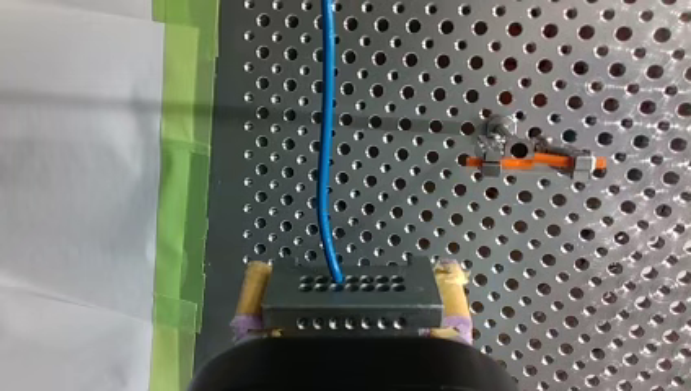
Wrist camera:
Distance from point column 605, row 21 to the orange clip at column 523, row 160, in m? Around 0.179 meters
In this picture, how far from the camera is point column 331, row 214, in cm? Around 34.6 centimeters
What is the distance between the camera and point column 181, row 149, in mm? Around 363 millimeters
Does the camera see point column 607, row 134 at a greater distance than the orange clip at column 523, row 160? Yes
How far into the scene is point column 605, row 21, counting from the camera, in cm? Around 28.3 centimeters
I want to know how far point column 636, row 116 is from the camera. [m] Around 0.290 meters
